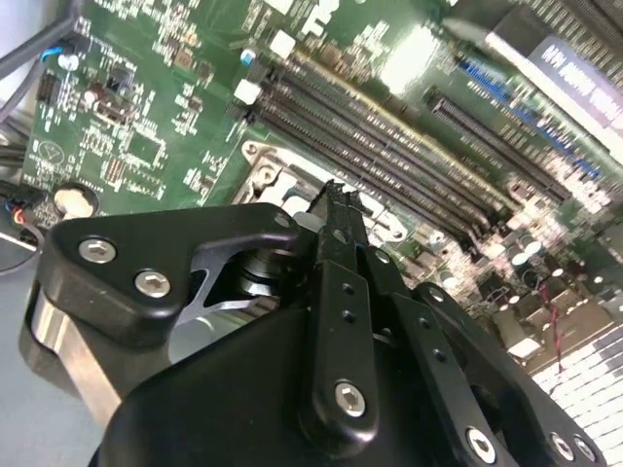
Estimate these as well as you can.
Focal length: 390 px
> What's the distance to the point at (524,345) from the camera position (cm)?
23.1
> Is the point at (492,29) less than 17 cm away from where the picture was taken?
yes
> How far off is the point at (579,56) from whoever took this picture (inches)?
4.0
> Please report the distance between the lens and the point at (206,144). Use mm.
190
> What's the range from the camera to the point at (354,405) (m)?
0.063
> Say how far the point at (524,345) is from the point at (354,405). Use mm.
212
